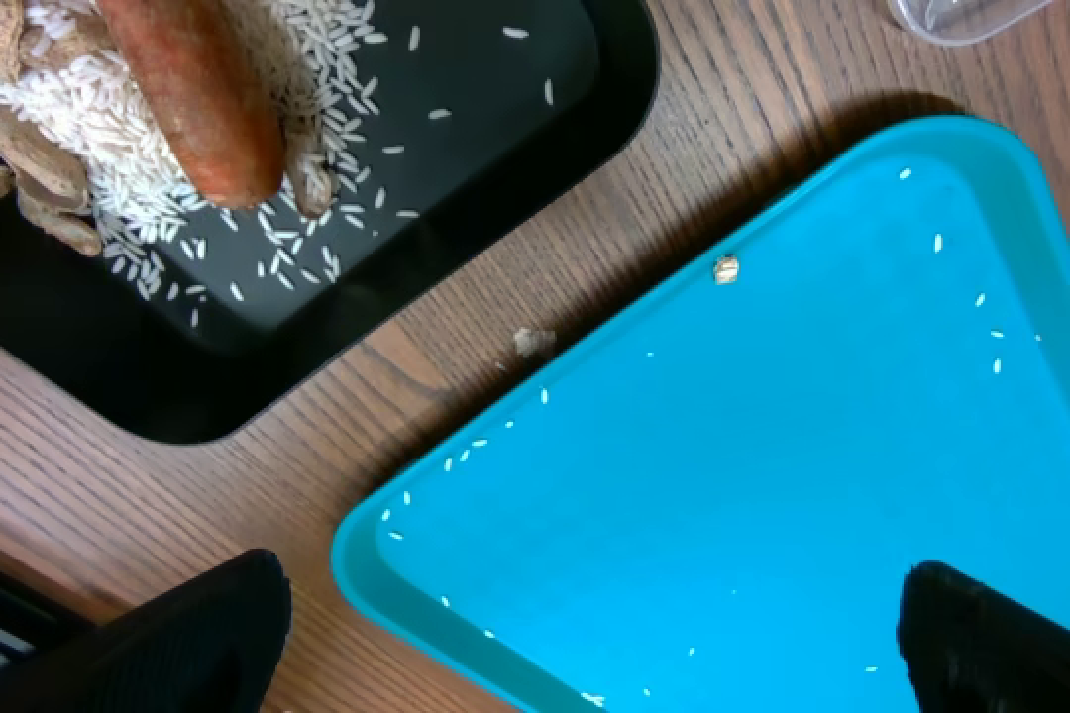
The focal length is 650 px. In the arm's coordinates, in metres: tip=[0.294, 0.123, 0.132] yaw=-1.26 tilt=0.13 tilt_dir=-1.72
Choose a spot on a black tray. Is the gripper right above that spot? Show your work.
Black tray: pixel (173, 379)
Spot straight below the gripper: (545, 252)
Error right in the image ≈ -0.122 m
Error up in the image ≈ -0.032 m
Image right, in the arm's axes = (cos(yaw), sin(yaw)) = (cos(-1.26), sin(-1.26)) = (0.306, -0.952)
Image up, in the arm's axes = (-sin(yaw), cos(yaw)) = (0.952, 0.306)
Move = error right * image right + error up * image up = -0.122 * (0.306, -0.952) + (-0.032) * (0.952, 0.306) = (-0.068, 0.106) m
New position = tip + move = (0.294, 0.123) + (-0.068, 0.106) = (0.226, 0.229) m
Distance to move = sqrt((-0.068)^2 + 0.106^2) = 0.126 m
Lined up (within 0.02 m)? 0.126 >= 0.02, so no
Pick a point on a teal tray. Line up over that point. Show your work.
Teal tray: pixel (641, 551)
Spot straight below the gripper: (545, 252)
Error right in the image ≈ 0.039 m
Error up in the image ≈ -0.141 m
Image right, in the arm's axes = (cos(yaw), sin(yaw)) = (cos(-1.26), sin(-1.26)) = (0.306, -0.952)
Image up, in the arm's axes = (-sin(yaw), cos(yaw)) = (0.952, 0.306)
Move = error right * image right + error up * image up = 0.039 * (0.306, -0.952) + (-0.141) * (0.952, 0.306) = (-0.122, -0.080) m
New position = tip + move = (0.294, 0.123) + (-0.122, -0.080) = (0.172, 0.043) m
Distance to move = sqrt((-0.122)^2 + (-0.080)^2) = 0.146 m
Lined up before the move (within 0.02 m)? 0.146 >= 0.02, so no
